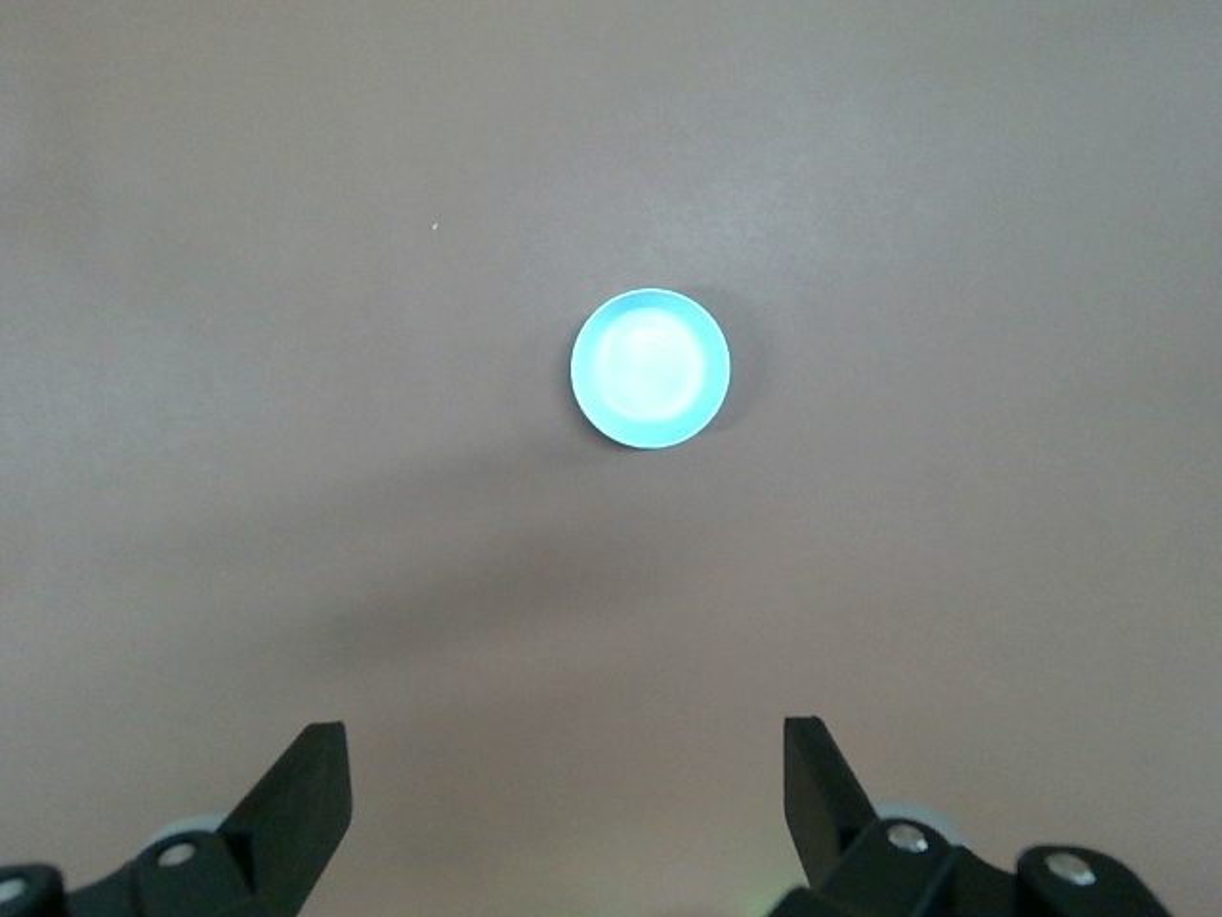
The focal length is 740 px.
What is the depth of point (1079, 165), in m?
0.573
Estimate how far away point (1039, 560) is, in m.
0.631
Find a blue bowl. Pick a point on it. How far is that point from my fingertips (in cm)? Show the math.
Where the fingertips would meet: at (567, 730), depth ≈ 16.4 cm
Blue bowl: at (652, 354), depth ≈ 59.6 cm
Forward = object depth - fingertip depth = 59.6 - 16.4 = 43.2 cm
Right of the fingertips ≈ 4.0 cm
Down from the fingertips ≈ -14.6 cm
Distance = sqrt(forward^2 + right^2 + down^2) = sqrt(43.2^2 + 4.0^2 + (-14.6)^2) = 45.8 cm
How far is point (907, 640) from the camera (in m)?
0.645
